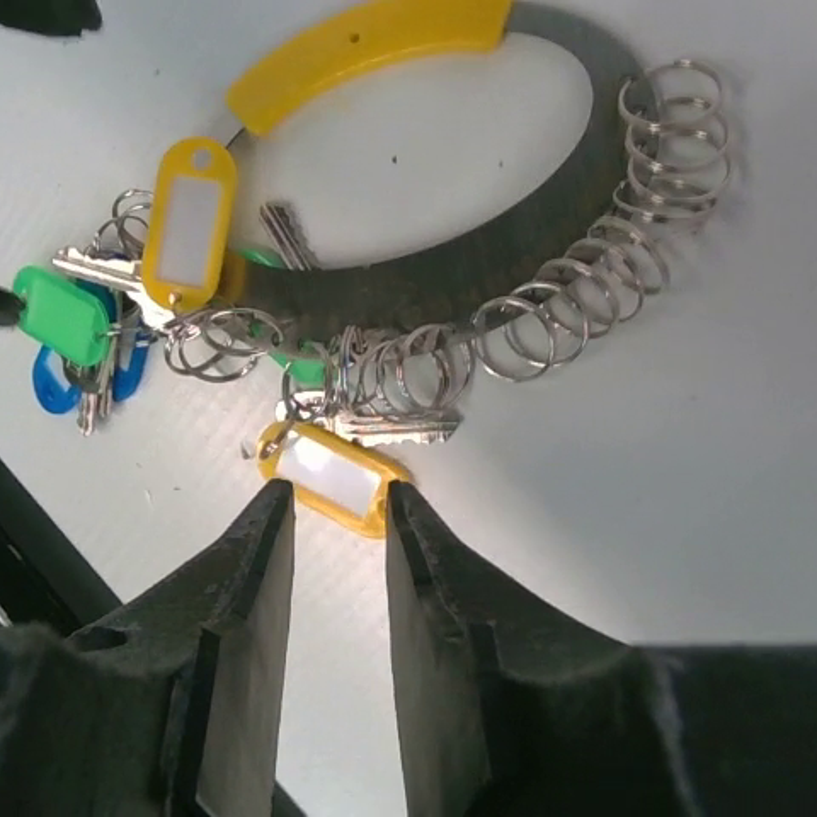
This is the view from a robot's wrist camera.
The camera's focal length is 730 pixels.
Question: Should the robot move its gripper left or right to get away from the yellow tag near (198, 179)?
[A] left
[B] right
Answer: B

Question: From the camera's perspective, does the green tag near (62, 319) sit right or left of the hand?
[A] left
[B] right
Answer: A

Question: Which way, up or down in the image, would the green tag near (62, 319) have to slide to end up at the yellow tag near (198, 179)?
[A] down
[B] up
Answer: B

